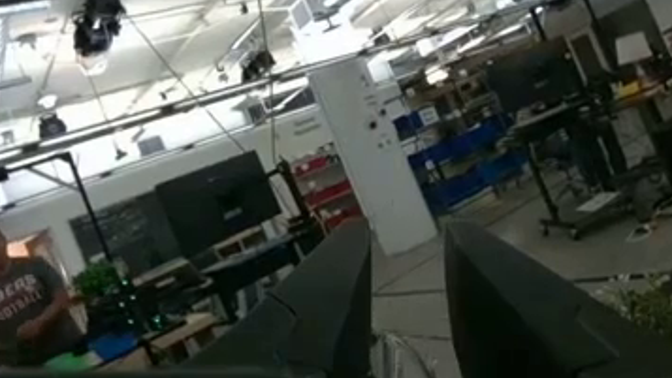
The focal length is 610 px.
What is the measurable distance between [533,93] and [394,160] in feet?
3.946

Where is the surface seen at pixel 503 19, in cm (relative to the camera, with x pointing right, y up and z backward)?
(134.2, 135.6, -474.8)

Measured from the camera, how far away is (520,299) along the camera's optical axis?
74mm

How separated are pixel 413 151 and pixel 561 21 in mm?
1548

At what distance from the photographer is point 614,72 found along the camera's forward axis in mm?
4134

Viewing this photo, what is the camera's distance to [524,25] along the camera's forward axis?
4.727m

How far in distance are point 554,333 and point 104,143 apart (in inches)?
191.22

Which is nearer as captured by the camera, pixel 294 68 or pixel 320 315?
pixel 320 315

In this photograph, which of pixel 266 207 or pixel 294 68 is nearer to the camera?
pixel 266 207

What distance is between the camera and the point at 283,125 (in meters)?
4.912

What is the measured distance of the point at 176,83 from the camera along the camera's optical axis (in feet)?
15.819

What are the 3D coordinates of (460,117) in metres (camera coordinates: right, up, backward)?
(1.012, 0.585, -4.911)

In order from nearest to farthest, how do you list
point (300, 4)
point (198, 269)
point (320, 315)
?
point (320, 315), point (198, 269), point (300, 4)

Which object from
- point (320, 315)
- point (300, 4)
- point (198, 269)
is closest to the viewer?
point (320, 315)

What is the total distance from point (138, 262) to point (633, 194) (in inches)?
126.06

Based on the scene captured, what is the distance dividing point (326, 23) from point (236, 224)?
2083 mm

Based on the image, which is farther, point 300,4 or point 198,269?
point 300,4

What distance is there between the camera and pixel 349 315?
0.070m

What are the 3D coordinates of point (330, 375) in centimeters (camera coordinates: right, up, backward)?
(0.0, -1.7, -5.7)

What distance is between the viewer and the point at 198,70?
4.877m

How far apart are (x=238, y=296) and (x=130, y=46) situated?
2039mm

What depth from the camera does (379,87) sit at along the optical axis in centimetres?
495.4

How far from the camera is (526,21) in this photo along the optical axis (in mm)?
4718
